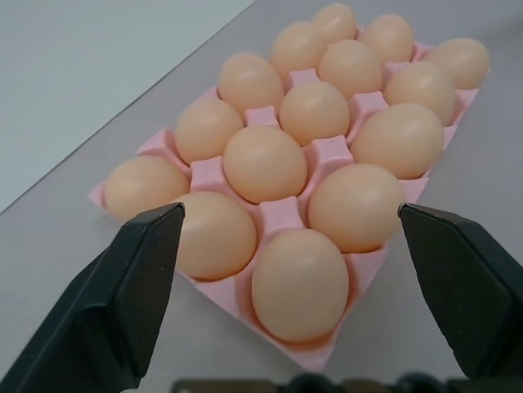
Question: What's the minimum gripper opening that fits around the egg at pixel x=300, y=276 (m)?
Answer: Roughly 0.036 m.

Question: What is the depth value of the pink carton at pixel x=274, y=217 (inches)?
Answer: Roughly 5.6 in.

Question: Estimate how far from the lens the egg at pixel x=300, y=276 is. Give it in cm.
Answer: Roughly 11.4 cm.

